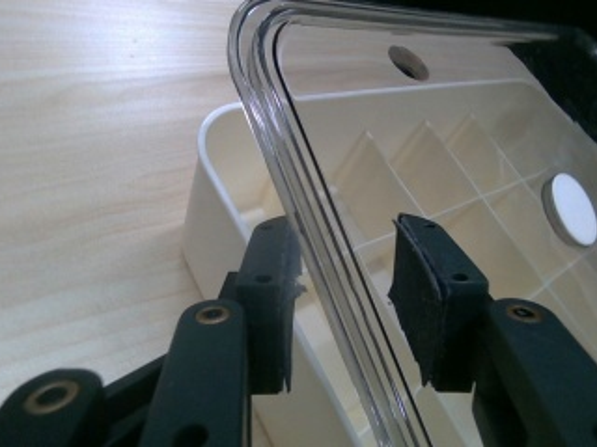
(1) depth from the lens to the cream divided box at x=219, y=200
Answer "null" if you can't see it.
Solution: 14.5 cm
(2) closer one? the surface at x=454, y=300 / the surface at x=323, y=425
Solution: The surface at x=454, y=300
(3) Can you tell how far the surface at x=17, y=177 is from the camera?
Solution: 19.2 cm
